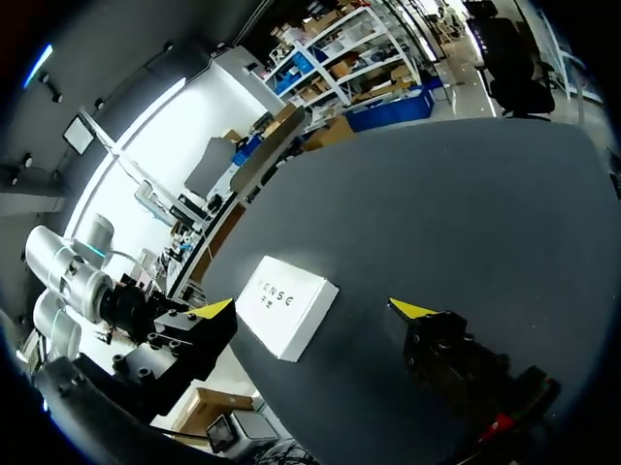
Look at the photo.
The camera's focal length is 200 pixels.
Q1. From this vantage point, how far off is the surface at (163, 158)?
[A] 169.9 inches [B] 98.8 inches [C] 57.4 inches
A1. [B] 98.8 inches

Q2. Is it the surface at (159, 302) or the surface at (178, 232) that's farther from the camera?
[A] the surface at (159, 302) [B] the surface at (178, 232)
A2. [B] the surface at (178, 232)

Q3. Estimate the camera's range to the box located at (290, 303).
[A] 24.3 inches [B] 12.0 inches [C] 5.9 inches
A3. [B] 12.0 inches

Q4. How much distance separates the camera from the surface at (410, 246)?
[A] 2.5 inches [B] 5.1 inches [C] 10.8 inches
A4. [C] 10.8 inches

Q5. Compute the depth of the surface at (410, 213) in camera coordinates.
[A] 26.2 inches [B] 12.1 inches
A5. [B] 12.1 inches

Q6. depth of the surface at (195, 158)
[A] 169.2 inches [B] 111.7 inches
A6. [B] 111.7 inches

